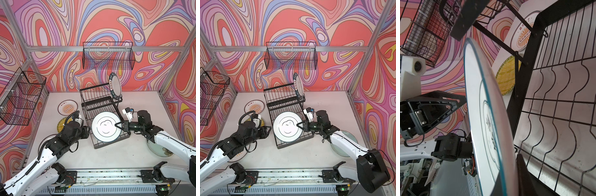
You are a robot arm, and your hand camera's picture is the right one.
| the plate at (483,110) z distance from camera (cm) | 16.6 |
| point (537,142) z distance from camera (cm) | 25.6 |
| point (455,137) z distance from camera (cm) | 46.5 |
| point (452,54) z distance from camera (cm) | 65.6 |
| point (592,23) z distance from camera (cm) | 22.2 |
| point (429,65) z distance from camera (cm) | 61.5 |
